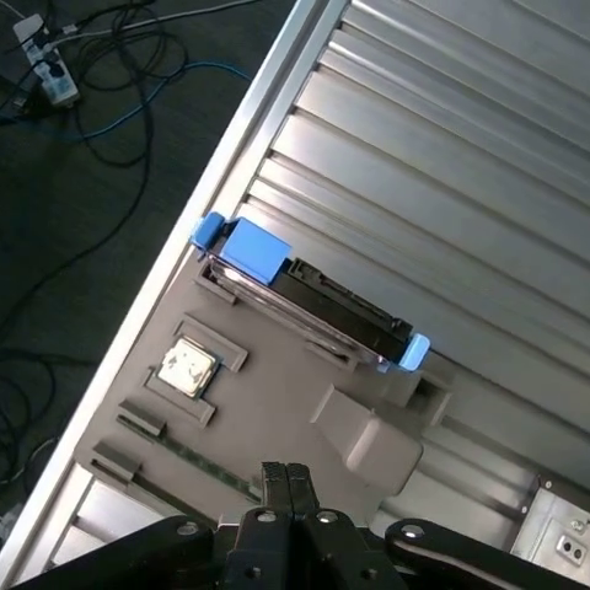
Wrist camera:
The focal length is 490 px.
1. Edge to edge, how wide is the processor chip, in cm?
3.6
2. Looking at this photo, what's the depth of the processor chip, in cm?
35.2
